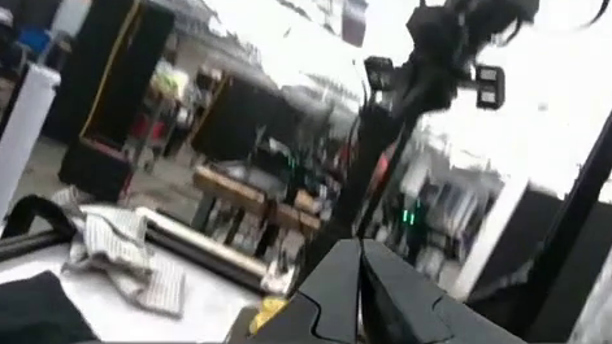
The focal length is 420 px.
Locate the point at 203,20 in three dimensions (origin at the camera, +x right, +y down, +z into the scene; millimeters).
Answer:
(-1017, -1509, 4278)

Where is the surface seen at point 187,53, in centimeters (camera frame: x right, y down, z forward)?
(-119.1, -119.2, 434.5)

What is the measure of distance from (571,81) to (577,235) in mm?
3209

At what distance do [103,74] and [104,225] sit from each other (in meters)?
3.407

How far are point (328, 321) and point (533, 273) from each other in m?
0.757

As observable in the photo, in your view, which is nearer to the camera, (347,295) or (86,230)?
(347,295)

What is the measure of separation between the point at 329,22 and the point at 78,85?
7.475 ft

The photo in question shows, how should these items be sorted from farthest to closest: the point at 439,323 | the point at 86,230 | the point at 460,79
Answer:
the point at 86,230 > the point at 460,79 > the point at 439,323

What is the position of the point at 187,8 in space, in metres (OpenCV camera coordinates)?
(-1.168, -1.620, 4.269)

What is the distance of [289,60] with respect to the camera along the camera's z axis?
13.806 ft

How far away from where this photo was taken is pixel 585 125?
3.252 m

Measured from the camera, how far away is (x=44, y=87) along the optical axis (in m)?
2.300

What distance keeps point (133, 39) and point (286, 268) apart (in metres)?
3.282

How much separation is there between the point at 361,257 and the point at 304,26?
14.025 feet

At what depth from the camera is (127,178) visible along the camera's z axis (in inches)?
129.35

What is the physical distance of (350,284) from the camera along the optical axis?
0.077 m

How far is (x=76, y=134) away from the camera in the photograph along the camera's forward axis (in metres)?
3.694

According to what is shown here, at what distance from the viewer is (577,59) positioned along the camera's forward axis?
3.213 m

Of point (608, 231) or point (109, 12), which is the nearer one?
point (608, 231)

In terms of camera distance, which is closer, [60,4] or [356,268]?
[356,268]

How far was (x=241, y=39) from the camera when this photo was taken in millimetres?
4259

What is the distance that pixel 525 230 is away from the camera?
9.030 feet

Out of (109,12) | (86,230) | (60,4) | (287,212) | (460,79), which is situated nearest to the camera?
(460,79)
